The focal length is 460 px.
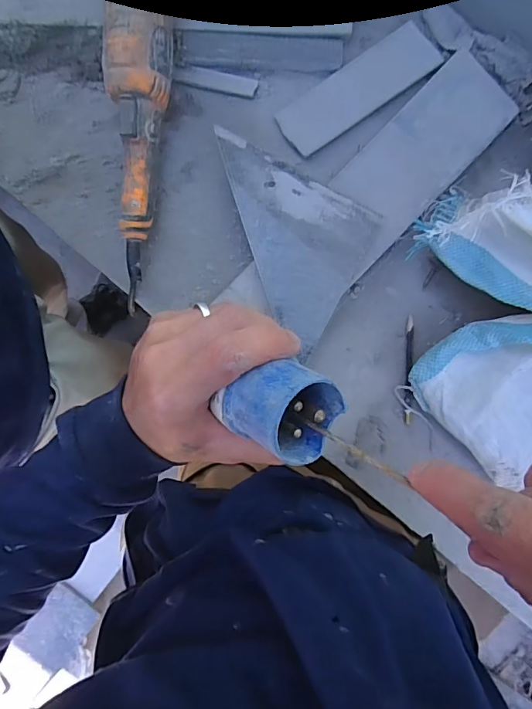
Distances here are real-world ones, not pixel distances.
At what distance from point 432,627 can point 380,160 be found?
431mm

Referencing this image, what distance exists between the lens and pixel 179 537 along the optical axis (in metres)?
0.407

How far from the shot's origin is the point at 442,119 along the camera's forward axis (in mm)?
480

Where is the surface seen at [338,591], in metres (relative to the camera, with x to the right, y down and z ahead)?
(0.047, 0.154, 0.296)

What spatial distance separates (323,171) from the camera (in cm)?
49.6

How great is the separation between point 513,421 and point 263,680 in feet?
1.161

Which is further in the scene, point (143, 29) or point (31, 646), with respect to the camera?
point (31, 646)

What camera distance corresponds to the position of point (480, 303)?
510 millimetres

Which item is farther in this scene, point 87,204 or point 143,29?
point 87,204

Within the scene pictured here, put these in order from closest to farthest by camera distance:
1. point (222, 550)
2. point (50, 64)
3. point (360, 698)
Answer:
1. point (360, 698)
2. point (222, 550)
3. point (50, 64)

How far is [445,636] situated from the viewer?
0.286 m

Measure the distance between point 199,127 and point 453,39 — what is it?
0.955 feet

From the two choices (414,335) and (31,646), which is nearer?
(414,335)

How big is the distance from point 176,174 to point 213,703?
0.463m

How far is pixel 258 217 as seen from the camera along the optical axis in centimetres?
46.4

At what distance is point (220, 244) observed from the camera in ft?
1.657

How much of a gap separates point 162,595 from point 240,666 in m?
0.101

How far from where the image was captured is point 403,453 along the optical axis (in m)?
0.538

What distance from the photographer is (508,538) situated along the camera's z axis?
5.53 inches

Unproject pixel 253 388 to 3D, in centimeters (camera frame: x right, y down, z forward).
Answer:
(-0.6, 1.6, 21.3)

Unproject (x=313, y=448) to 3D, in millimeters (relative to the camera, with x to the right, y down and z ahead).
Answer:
(23, 46, 223)

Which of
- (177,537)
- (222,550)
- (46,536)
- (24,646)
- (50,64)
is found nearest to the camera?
(46,536)

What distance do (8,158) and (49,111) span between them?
66 mm
